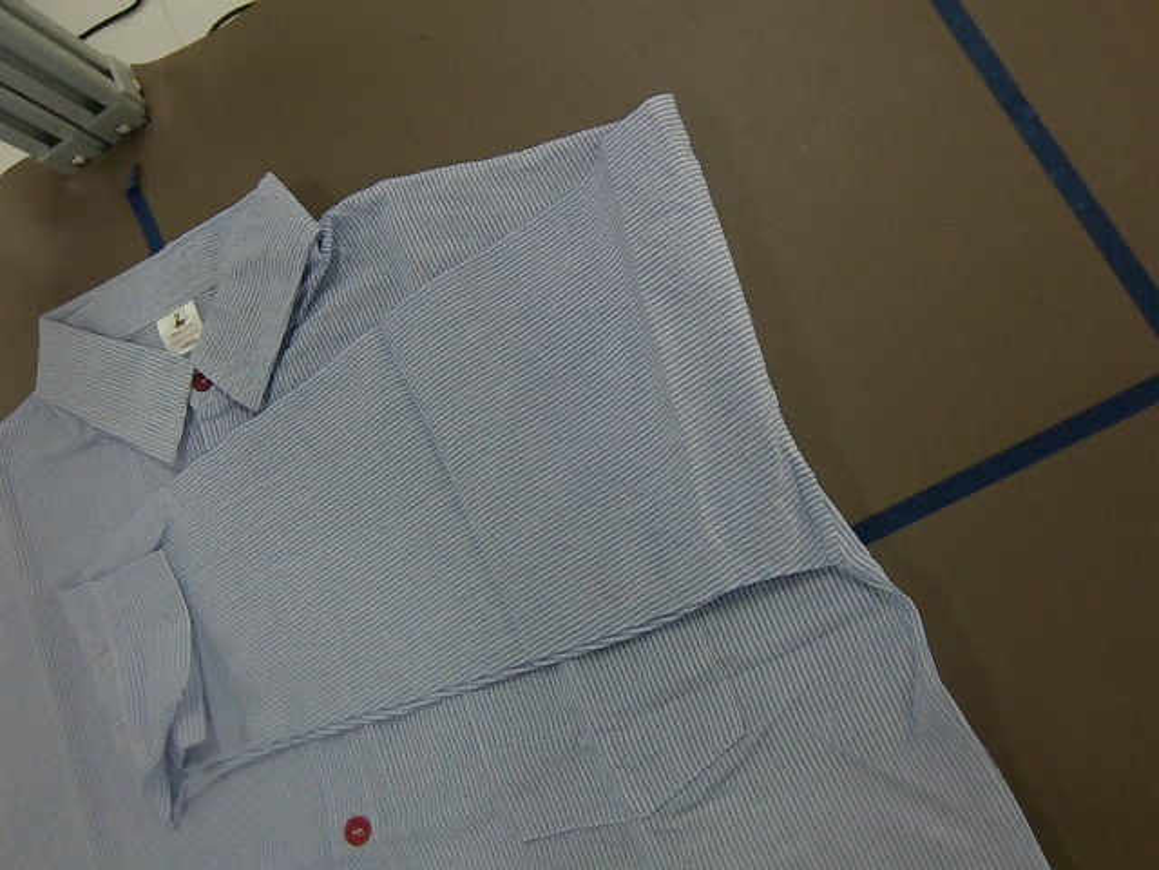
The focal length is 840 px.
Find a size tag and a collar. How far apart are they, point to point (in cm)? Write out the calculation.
Size tag: pixel (178, 327), depth ~ 44.9 cm
Collar: pixel (247, 254), depth ~ 43.4 cm
Gap in the image plane ~ 5.6 cm
Depth gap = 44.9 - 43.4 = 1.5 cm
Distance = sqrt(gap in the image plane**2 + depth gap**2) = sqrt(5.6**2 + 1.5**2) = 5.8 cm
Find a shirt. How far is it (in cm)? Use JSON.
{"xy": [520, 597], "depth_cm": 37.6}
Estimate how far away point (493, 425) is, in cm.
39.2
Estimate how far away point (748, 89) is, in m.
0.386
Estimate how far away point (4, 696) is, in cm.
44.8
